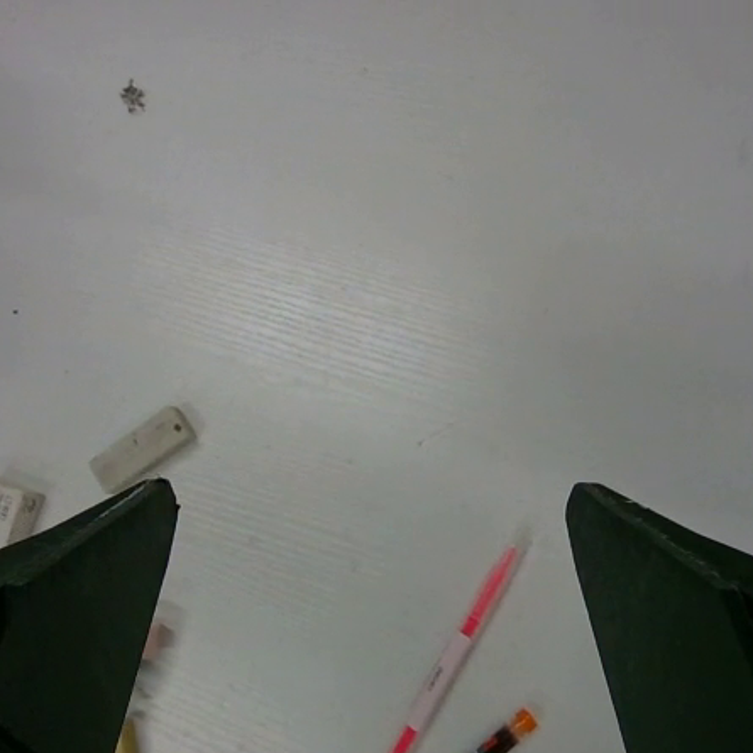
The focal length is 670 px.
(1) 0.9 cm: is the white eraser at <166, 432> wider than that?
Solution: Yes
(2) Estimate how far from the lens the white eraser at <166, 432> is. Reply in plain English.
Solution: Around 34.2 cm.
